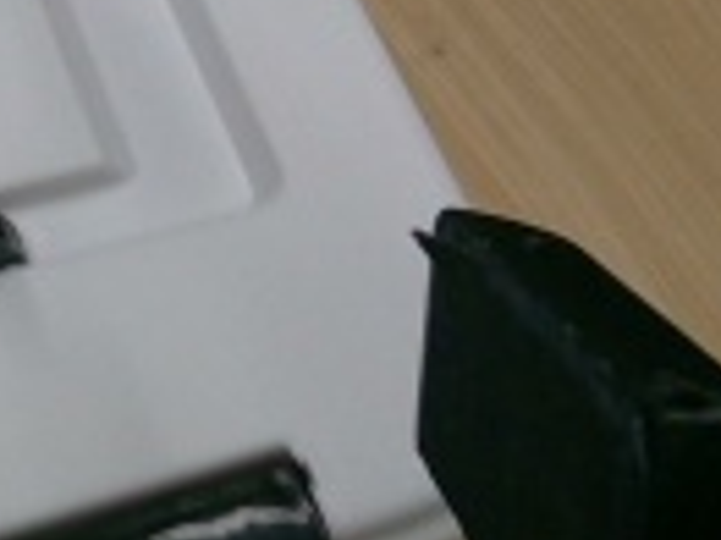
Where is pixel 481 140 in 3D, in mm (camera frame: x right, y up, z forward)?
(39, 45, 431)

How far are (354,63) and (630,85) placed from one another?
0.232m

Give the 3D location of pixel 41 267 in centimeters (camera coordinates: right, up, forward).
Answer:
(-5.7, 0.0, 21.1)

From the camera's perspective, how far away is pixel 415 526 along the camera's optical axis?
0.218m

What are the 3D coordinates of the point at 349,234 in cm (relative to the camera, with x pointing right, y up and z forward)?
(-0.3, 0.7, 23.4)

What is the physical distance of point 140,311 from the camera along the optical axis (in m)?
0.214

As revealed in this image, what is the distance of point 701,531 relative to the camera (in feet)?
0.250

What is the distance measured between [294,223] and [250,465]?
0.049m

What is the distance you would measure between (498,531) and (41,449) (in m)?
0.124

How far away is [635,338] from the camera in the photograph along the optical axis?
8.3 centimetres

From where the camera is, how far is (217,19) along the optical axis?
24.3cm

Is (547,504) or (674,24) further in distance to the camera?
(674,24)

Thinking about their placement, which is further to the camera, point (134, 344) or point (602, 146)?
point (602, 146)

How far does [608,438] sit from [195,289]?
0.149 meters

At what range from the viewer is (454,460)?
3.88 inches

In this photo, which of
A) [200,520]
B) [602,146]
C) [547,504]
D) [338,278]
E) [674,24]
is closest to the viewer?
[547,504]

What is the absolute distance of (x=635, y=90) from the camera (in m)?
0.460

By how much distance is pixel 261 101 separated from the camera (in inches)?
9.40

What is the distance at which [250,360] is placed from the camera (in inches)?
8.53

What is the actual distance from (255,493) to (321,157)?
0.232ft

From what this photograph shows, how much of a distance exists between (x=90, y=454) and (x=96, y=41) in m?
0.088

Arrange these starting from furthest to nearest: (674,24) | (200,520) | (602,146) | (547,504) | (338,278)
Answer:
(674,24), (602,146), (338,278), (200,520), (547,504)

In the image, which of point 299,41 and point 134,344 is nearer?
point 134,344
